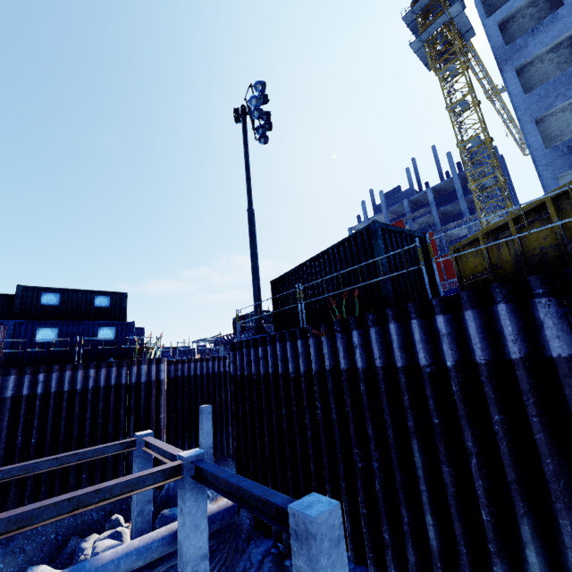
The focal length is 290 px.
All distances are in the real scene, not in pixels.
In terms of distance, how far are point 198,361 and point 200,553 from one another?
15.8 metres

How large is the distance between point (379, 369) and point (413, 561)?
11.6 feet

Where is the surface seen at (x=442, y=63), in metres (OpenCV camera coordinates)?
(19.73, -28.04, 35.97)

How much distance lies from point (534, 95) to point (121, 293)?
30.1 meters

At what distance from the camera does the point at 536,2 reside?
18828 mm

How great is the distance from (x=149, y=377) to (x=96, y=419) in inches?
120

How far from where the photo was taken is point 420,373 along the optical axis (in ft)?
18.7

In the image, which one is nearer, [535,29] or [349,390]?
[349,390]

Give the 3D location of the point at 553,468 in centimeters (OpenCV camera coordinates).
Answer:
(384, 262, 411)

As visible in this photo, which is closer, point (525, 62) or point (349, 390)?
point (349, 390)

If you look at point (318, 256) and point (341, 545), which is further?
point (318, 256)

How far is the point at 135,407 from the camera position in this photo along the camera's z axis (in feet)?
52.0

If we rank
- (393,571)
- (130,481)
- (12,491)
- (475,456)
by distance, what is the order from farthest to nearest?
(12,491) > (130,481) > (393,571) > (475,456)

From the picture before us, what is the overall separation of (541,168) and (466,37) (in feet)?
98.6

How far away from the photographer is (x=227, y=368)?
24031 mm

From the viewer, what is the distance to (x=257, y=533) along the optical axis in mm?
8938

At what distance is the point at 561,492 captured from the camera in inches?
159

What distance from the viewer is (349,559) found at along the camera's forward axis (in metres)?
6.48

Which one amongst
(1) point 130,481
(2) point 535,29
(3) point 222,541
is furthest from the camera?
(2) point 535,29

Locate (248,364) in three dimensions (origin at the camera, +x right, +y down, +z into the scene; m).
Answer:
(-1.38, 2.84, 10.38)

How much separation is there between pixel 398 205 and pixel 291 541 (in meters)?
53.0

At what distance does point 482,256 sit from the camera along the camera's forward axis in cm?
700

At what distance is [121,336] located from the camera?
18359 mm
